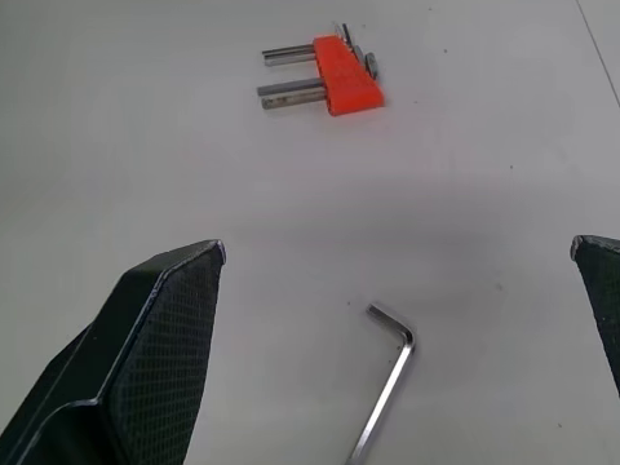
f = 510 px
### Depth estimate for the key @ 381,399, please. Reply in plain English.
The distance from the camera to the key @ 381,399 comes out to 20.7 centimetres.

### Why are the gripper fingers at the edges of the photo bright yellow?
The gripper fingers are not bright yellow; they are black.

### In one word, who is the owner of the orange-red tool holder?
Unknown

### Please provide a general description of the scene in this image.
The photo shows a pale, mostly bare surface with an orange-red holder containing several metal tools near the top. A bent metal rod lies separately near the bottom. Dark gripper fingers with textured inner faces are visible at the left and right edges.

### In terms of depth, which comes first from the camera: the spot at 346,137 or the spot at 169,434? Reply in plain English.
Of the spot at 346,137 and the spot at 169,434, nearest the camera position is the spot at 169,434.

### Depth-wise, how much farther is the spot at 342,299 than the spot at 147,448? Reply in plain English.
The spot at 342,299 sits deeper in the scene than the spot at 147,448, by 15.9 centimetres.

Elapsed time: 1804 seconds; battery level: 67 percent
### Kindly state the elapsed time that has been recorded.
1804 seconds

